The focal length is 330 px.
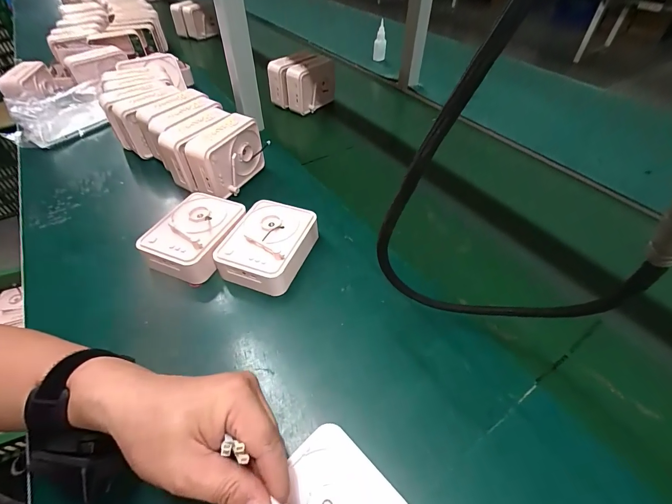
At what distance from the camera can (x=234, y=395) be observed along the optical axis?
21.0cm

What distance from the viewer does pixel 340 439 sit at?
0.273 metres

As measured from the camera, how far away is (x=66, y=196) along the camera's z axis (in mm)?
560

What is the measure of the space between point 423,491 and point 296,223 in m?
0.322

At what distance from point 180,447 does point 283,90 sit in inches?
29.14

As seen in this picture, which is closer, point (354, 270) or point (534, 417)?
point (534, 417)

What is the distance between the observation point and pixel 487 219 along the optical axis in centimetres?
55.0

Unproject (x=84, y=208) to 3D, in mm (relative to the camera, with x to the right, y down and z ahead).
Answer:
(-408, -71, 538)

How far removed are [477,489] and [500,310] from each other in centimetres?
16.4

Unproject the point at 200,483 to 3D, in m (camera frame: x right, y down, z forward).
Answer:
(-0.079, 0.134, 0.192)

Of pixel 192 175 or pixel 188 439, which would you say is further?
pixel 192 175

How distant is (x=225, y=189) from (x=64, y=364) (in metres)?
0.339

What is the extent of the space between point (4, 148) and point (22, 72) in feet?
3.379

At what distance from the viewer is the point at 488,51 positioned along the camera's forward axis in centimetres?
14.7

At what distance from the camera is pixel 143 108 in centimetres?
57.9

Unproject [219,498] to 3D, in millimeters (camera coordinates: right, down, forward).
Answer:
(-69, 145, 195)

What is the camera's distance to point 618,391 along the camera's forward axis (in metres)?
0.349

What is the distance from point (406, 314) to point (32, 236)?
57.2 cm

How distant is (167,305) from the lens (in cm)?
43.8

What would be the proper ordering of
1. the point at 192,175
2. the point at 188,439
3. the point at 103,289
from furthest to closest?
the point at 192,175 > the point at 103,289 > the point at 188,439

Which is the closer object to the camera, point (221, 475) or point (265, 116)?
point (221, 475)

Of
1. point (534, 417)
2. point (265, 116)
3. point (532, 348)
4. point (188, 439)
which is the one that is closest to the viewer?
point (188, 439)

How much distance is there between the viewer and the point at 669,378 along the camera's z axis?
35.4cm
